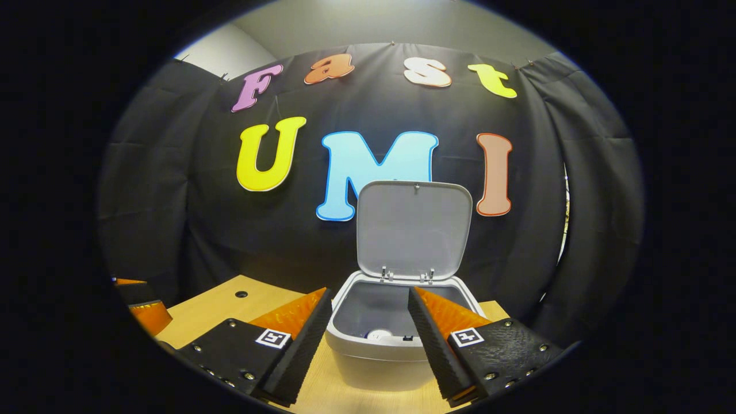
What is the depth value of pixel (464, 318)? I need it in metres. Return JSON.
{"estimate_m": 0.086}
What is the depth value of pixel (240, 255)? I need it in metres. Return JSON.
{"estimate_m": 0.600}
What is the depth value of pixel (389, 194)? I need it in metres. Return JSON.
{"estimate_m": 0.285}
